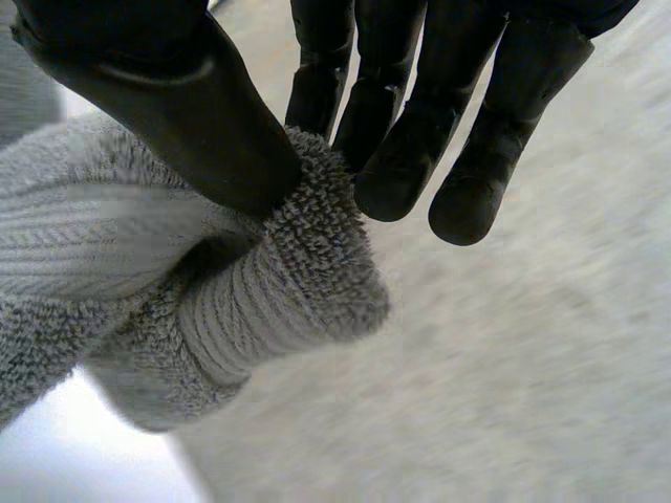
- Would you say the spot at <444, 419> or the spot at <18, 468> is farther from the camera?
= spot at <444, 419>
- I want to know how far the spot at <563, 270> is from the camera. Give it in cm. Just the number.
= 55.0
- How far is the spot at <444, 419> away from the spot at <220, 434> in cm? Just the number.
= 33.0
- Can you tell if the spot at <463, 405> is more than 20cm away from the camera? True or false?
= true
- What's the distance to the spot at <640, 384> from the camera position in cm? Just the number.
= 49.1
